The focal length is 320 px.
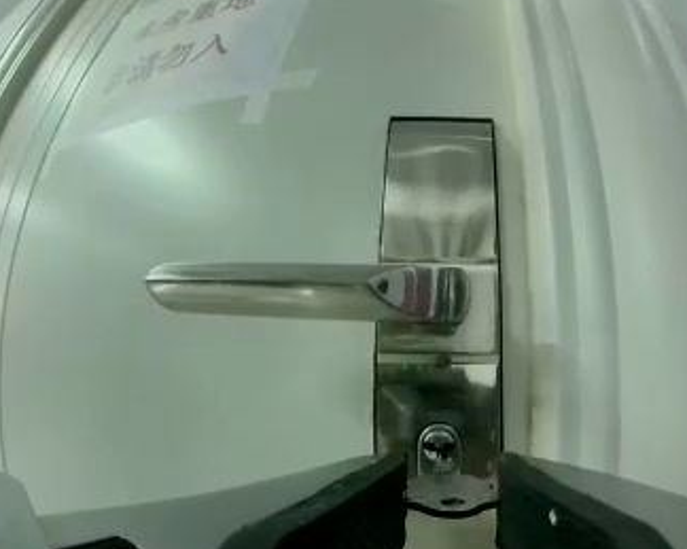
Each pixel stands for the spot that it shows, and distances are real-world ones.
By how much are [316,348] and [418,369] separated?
6.1cm

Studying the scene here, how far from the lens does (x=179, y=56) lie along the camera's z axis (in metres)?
0.303

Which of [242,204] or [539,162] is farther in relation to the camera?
[242,204]

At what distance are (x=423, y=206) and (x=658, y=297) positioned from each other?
5.21 inches

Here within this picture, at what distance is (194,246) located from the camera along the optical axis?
227 millimetres

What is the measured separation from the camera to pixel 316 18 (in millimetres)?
263

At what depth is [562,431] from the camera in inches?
4.38

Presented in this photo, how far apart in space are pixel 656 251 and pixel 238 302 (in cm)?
18.3

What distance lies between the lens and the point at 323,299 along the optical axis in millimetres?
119

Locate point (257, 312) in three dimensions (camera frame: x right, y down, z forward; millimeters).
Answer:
(-35, 15, 132)

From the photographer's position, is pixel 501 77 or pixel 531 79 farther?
pixel 501 77

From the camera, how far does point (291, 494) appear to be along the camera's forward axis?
0.070 metres

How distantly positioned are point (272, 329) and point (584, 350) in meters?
0.169

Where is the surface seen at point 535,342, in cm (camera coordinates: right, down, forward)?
(9.5, 3.4, 13.9)

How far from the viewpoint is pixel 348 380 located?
0.571 feet

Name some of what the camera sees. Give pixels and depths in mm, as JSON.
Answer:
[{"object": "handle", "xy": [266, 291], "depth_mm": 123}, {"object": "lock plate", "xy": [442, 198], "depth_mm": 178}, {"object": "lock cylinder", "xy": [437, 444], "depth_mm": 140}]

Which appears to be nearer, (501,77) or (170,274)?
(170,274)

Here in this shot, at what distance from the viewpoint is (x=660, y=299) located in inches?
3.73
